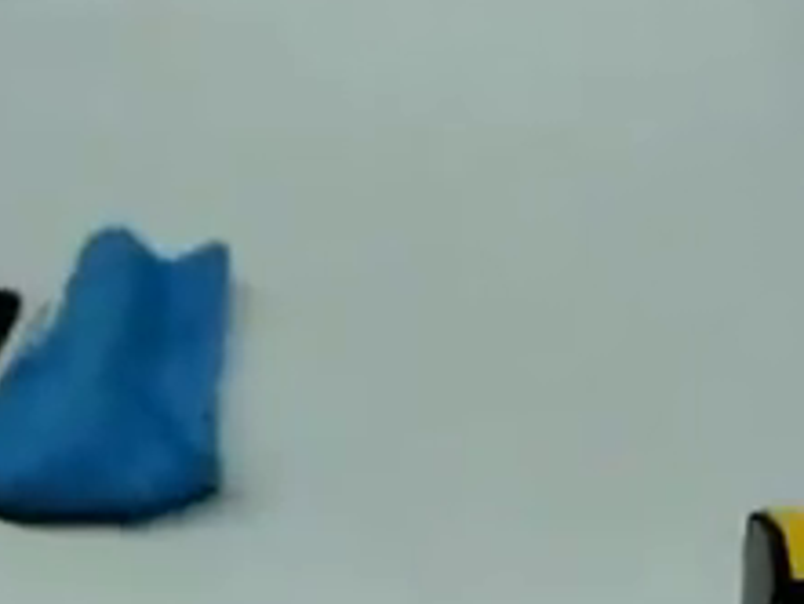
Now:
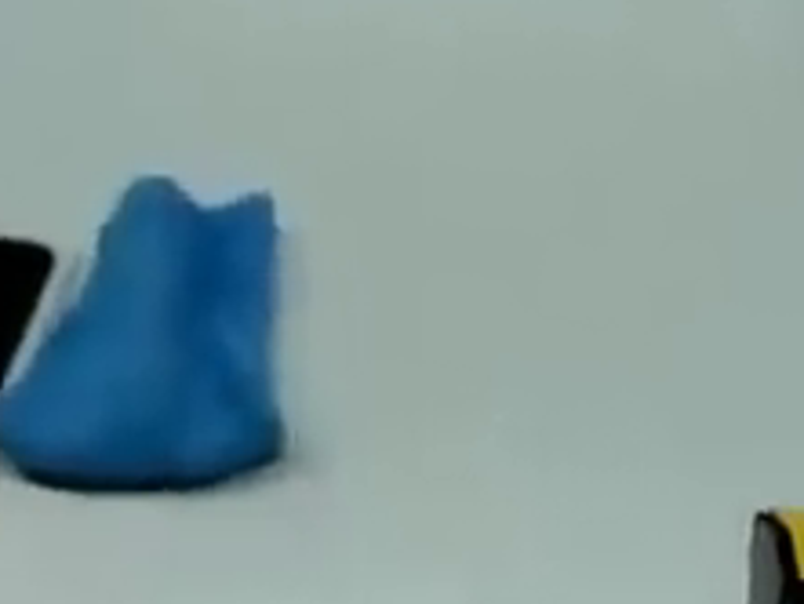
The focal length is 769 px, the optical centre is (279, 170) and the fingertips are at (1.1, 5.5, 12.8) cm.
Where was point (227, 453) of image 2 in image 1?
[168, 487]
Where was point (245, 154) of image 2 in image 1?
[214, 209]
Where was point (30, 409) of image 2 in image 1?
out of view
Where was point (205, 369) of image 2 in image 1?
[151, 407]
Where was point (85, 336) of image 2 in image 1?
[38, 377]
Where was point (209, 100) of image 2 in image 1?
[184, 158]
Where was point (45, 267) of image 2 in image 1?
[12, 312]
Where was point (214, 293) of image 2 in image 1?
[166, 336]
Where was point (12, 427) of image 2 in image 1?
out of view
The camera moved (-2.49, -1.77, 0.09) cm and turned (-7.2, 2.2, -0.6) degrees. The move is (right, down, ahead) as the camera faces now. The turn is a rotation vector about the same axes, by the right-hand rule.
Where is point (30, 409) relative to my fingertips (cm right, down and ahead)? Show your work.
In image 1: out of view, so can't triangulate
Depth by eye ≈ 21.5 cm
Right of the camera ≈ -7.5 cm
Down from the camera ≈ 7.2 cm
Offset = (right, down, depth) − fingertips = (-7.5, 7.2, 21.5) − (1.1, 5.5, 12.8) = (-8.6, 1.7, 8.7) cm
Between the fingers? no
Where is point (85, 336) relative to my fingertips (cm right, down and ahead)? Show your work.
In image 1: (38, 377)
Lens distortion: too large to triangulate
Depth by eye ≈ 23.2 cm
Right of the camera ≈ -6.1 cm
Down from the camera ≈ 5.2 cm
Offset = (right, down, depth) − fingertips = (-6.1, 5.2, 23.2) − (1.1, 5.5, 12.8) = (-7.2, -0.3, 10.4) cm
Between the fingers? no
